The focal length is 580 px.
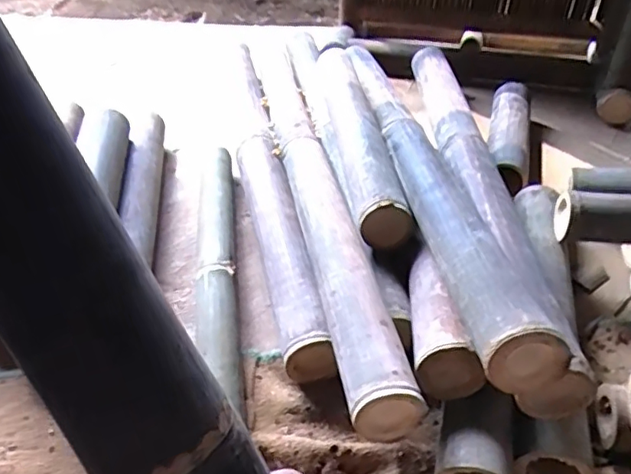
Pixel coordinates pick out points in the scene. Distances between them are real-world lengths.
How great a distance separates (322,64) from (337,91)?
110 millimetres

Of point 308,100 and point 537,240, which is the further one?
point 308,100

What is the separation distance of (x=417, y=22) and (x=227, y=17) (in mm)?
952

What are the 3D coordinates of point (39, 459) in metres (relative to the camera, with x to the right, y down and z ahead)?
(-0.316, 0.254, 0.655)

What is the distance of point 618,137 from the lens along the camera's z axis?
1198mm

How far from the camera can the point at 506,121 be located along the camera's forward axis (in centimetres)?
110.0

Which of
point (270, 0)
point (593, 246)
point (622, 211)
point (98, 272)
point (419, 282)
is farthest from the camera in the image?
point (270, 0)

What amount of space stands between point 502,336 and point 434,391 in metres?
0.157

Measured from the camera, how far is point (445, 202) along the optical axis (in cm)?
73.2

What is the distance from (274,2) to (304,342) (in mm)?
1986

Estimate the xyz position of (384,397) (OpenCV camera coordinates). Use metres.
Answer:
(0.066, 0.154, 0.562)

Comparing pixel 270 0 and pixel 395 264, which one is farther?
pixel 270 0

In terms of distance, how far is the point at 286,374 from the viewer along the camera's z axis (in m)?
0.738

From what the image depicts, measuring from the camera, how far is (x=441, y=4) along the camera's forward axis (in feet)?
4.715

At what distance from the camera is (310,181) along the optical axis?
2.889 ft

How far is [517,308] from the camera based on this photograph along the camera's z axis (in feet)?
1.760

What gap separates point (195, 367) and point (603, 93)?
123.8 cm

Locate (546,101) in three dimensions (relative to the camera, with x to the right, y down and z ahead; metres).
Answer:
(0.489, -0.287, 1.261)

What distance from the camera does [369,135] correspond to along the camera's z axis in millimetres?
902

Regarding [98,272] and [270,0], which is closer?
[98,272]

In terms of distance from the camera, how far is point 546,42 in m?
1.450

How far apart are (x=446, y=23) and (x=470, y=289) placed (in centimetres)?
107.0

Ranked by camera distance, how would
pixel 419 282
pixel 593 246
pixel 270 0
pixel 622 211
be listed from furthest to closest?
pixel 270 0 > pixel 593 246 > pixel 622 211 > pixel 419 282
